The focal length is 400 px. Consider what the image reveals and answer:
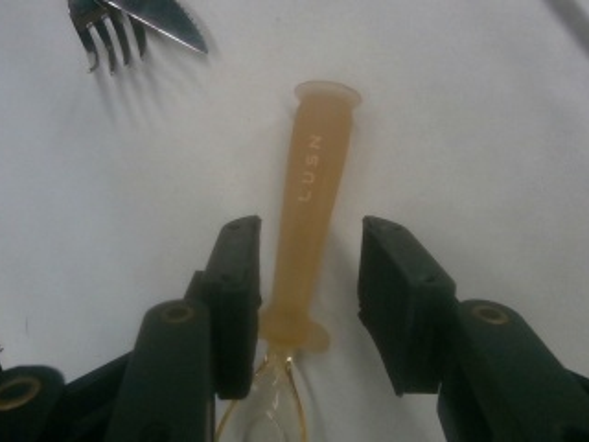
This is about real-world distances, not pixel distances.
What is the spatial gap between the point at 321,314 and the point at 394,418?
0.124 feet

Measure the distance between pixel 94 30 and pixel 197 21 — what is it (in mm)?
40

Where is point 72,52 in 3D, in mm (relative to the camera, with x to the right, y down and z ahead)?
(-84, -64, 146)

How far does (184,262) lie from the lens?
0.13 meters

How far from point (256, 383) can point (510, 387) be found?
0.284ft

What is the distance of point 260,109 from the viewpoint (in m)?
0.14

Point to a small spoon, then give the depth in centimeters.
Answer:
[310,221], 11.8 centimeters

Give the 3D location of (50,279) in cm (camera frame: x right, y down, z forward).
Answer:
(-8.5, 2.0, 13.5)

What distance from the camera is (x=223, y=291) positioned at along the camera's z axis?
71 mm

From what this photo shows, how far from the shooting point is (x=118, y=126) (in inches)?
5.54

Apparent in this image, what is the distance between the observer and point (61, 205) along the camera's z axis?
0.14m

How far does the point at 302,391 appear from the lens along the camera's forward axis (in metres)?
0.12

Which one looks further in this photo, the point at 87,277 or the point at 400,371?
the point at 87,277

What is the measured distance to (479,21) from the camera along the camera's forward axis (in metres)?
0.14

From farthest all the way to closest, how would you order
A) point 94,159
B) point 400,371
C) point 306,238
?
point 94,159 > point 306,238 > point 400,371

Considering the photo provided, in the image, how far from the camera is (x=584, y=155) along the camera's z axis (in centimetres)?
12.9

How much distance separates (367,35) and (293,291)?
91 millimetres

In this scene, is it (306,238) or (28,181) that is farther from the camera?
(28,181)
